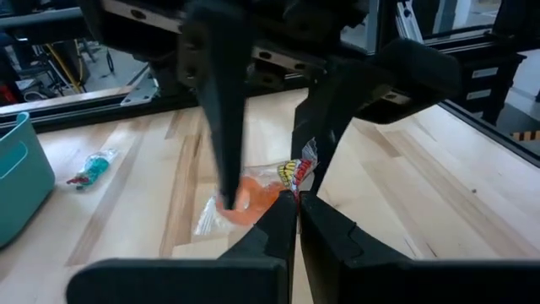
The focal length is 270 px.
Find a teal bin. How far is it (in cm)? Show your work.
Position in the image: (27, 174)
Edges: (27, 113), (27, 221)
Span in the image = 221 - 113 = 108 px
True span ~ 10.5 cm
Distance = focal length * true span / span in the image = 270 * 10.5 / 108 = 26.2 cm
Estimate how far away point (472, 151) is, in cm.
26.4
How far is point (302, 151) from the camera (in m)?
0.140
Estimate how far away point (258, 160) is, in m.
0.297
